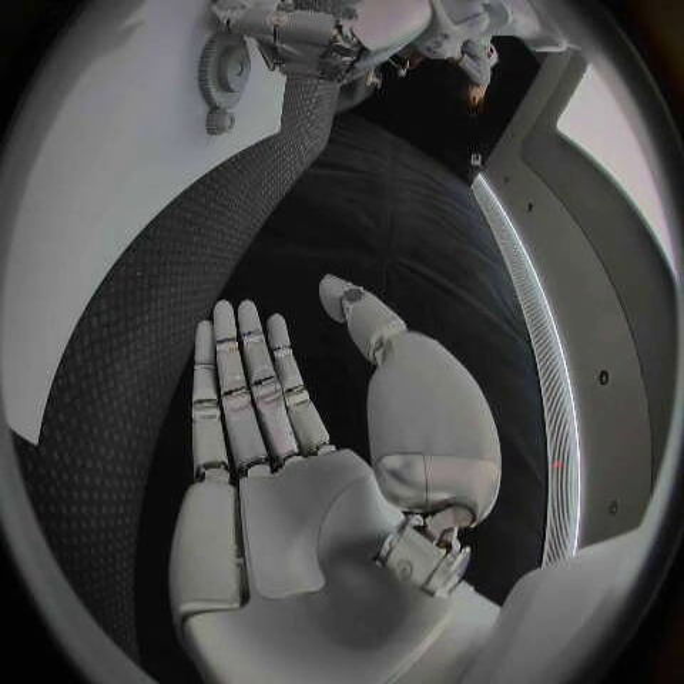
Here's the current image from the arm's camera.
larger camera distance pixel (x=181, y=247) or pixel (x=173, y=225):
Pixel (x=181, y=247).
